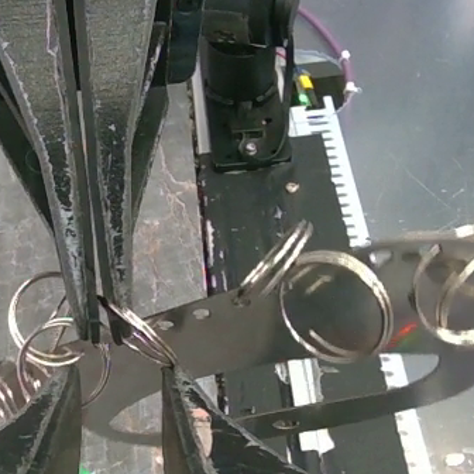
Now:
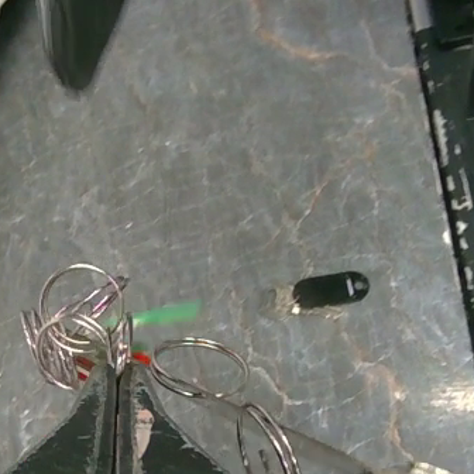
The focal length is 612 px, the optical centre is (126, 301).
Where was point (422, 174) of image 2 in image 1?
[193, 271]
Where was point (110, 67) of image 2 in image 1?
out of view
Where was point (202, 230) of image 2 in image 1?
[6, 305]
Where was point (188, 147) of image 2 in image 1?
[2, 229]
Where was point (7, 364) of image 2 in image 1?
out of view
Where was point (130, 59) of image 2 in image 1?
out of view
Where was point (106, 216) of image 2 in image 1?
out of view
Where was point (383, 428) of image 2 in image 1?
out of view
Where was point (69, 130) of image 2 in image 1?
out of view
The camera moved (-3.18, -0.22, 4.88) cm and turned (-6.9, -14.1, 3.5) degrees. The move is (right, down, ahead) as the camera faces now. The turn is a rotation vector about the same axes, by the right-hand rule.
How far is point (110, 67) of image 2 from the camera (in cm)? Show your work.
Same point in image 1: out of view, so can't triangulate
Estimated depth ≈ 56.9 cm
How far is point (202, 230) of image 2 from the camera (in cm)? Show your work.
Same point in image 1: (6, 305)
Lens distortion: small
With the camera's turn undone = (6, 305) rotated by (6.9, 14.1, -3.5) degrees = (156, 234)
Disparity in x = 156 - 202 = -46 px
Pixels from centre = 156 - 126 = 30 px
Depth = (focal length · move right - pixels from centre · move ahead) / disparity = (612 · (-3.18) - 30 · 4.88) / (-46) = (-1946.16 - 146.4) / (-46) = -2092.56 / (-46) = 45.5 cm
